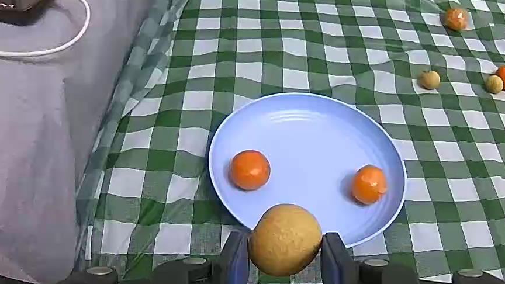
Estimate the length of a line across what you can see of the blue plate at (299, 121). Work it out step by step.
Actual span ≈ 20.0 cm
Edges: (209, 148), (406, 183)
Span in the image = sqrt((406 - 209)^2 + (183 - 148)^2) = 200 px
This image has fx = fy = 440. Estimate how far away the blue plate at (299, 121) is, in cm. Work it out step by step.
Distance = focal length * actual span / span in the image = 440 * 20.0 / 200 = 44.0 cm
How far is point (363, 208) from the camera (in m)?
0.419
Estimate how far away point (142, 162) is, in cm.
41.4
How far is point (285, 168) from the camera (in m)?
0.443
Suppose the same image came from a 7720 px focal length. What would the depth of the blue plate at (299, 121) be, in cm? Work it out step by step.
Distance = focal length * actual span / span in the image = 7720 * 20.0 / 200 = 772.0 cm
